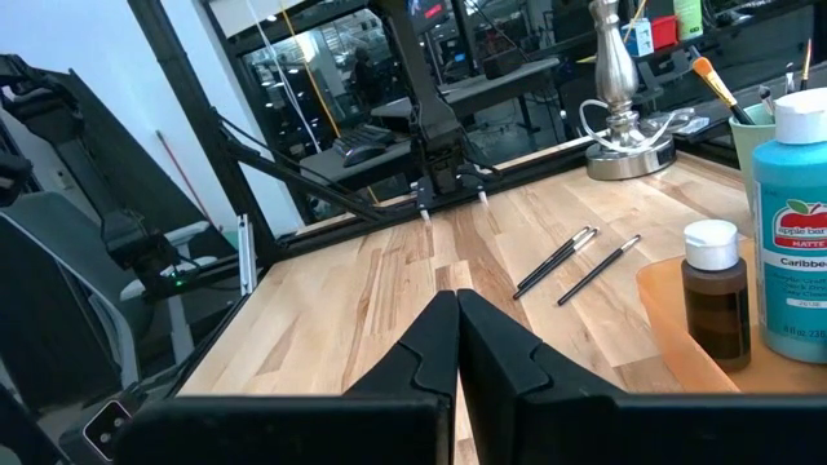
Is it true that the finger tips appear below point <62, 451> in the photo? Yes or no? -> No
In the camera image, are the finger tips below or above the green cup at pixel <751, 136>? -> Below
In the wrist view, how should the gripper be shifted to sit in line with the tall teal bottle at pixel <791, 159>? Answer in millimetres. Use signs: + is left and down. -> -182, -15
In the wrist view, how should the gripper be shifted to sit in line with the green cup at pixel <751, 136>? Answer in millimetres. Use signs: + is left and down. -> -275, -7
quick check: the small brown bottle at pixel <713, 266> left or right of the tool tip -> right
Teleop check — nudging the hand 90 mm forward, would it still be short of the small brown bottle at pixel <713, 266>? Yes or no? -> Yes
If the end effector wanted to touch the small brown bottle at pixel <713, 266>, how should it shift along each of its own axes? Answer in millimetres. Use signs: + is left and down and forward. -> -162, 50, 128
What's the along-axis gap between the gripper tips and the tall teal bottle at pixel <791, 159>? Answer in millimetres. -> 122
